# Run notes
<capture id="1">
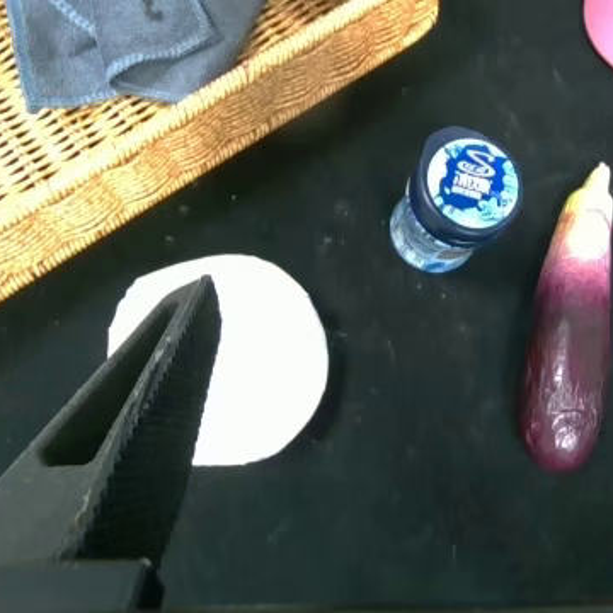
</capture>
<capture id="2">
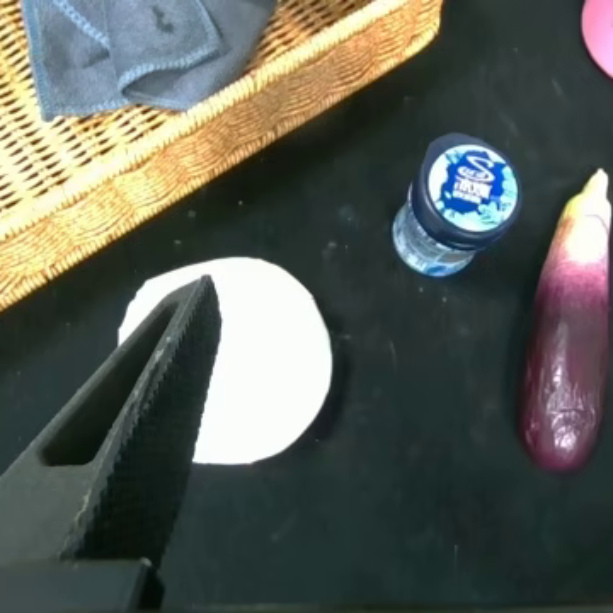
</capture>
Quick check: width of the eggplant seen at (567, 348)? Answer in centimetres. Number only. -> 3.6
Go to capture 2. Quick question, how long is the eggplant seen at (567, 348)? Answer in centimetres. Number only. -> 16.0
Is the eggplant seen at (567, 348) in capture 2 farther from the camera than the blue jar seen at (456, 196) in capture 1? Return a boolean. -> True
